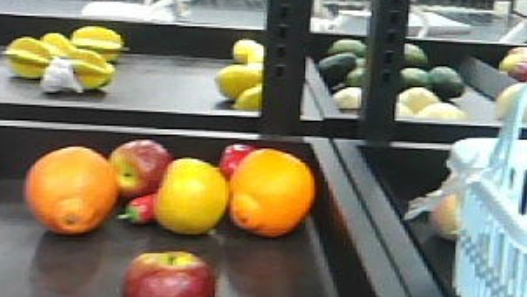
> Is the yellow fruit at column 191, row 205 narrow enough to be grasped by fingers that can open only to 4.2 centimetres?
no
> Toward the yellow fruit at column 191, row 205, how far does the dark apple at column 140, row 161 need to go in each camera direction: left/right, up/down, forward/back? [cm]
right by 6.2 centimetres, down by 4.7 centimetres and back by 8.4 centimetres
